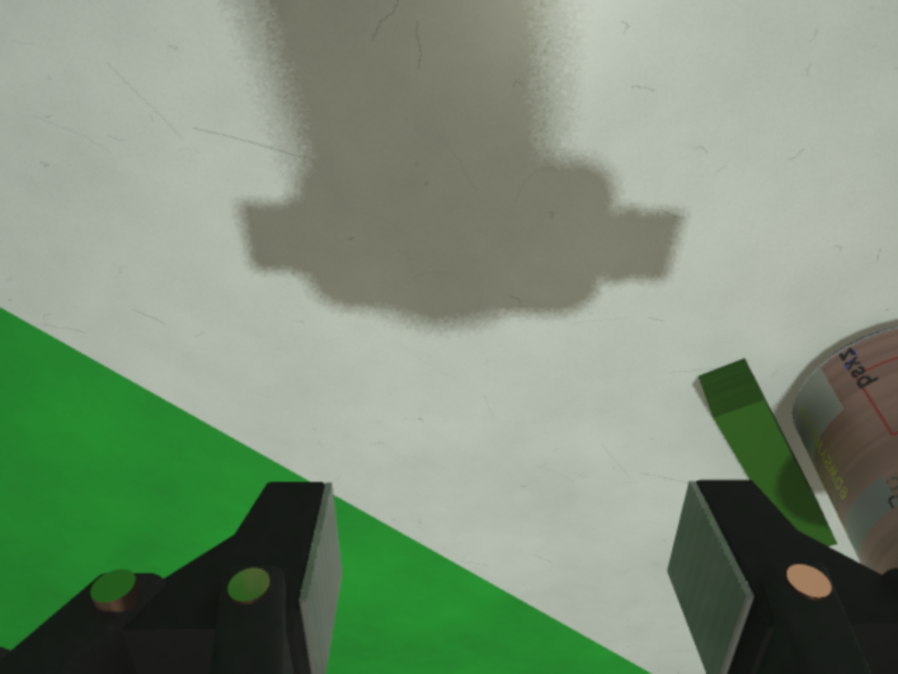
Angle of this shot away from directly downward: 40°
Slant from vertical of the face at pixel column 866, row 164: 90°
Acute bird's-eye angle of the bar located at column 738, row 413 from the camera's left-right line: 56°
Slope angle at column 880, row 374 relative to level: 90°
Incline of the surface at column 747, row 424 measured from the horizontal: 0°
